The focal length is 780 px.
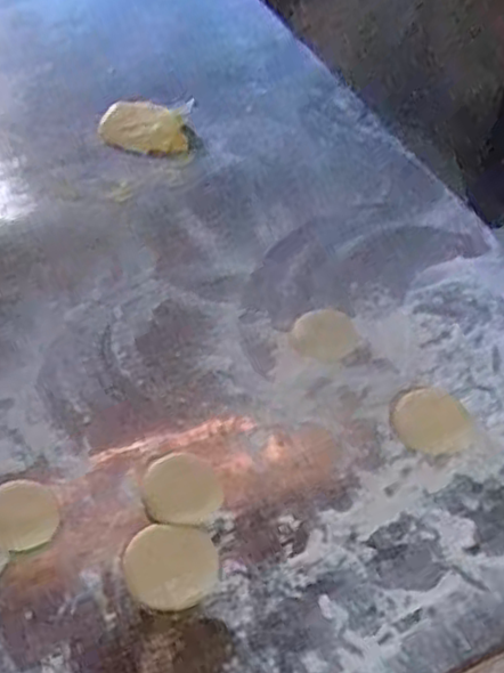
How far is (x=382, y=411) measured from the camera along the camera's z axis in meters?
0.654

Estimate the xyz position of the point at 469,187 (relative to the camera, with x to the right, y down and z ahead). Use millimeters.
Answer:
(573, -394, 2132)

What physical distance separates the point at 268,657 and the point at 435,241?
1.469ft

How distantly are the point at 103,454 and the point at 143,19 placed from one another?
2.199 ft

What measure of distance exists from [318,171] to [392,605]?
1.597 feet

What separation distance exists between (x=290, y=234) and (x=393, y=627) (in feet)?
1.312

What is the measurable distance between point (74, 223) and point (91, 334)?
0.171m

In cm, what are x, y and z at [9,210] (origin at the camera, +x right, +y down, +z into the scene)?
(-26.1, -13.6, 82.8)

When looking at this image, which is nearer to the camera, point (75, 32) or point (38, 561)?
point (38, 561)

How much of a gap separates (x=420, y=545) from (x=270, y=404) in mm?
162

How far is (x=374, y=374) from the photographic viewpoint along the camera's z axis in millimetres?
680

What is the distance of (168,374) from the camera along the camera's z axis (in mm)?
678

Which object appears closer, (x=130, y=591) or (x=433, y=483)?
(x=130, y=591)

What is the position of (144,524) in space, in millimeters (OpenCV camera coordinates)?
(-80, 140, 578)

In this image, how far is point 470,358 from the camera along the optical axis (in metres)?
0.693

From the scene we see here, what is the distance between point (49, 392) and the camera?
0.658 m

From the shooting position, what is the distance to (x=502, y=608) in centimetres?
54.9

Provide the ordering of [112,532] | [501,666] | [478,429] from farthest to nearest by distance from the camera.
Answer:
1. [478,429]
2. [112,532]
3. [501,666]

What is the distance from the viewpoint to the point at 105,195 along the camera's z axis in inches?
32.54

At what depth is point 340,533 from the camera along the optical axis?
58.1 cm

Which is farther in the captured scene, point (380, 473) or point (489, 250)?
point (489, 250)

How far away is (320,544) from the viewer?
574 mm

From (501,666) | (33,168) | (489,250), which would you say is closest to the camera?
(501,666)
